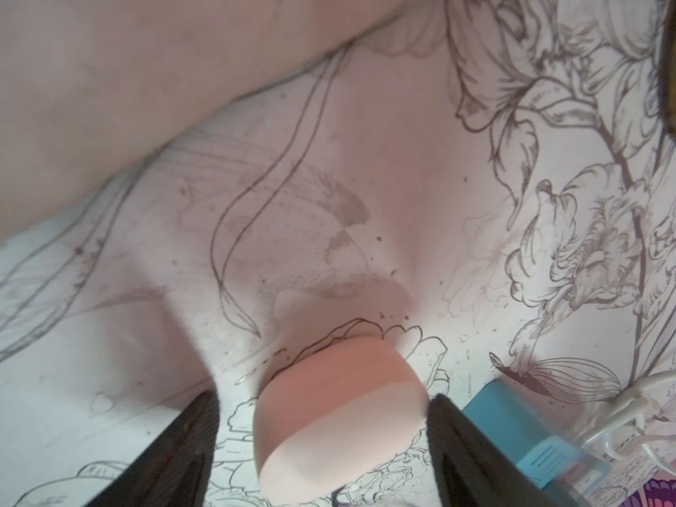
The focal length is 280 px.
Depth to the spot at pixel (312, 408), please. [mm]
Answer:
about 81 millimetres
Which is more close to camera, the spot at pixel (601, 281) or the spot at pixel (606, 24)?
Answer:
the spot at pixel (606, 24)
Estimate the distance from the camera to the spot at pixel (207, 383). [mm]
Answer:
about 91 millimetres
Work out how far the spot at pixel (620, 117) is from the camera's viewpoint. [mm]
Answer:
about 110 millimetres
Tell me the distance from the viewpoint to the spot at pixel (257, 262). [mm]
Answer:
about 79 millimetres
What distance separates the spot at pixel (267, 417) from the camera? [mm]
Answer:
about 86 millimetres
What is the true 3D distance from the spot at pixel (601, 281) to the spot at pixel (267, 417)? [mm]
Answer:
about 181 millimetres
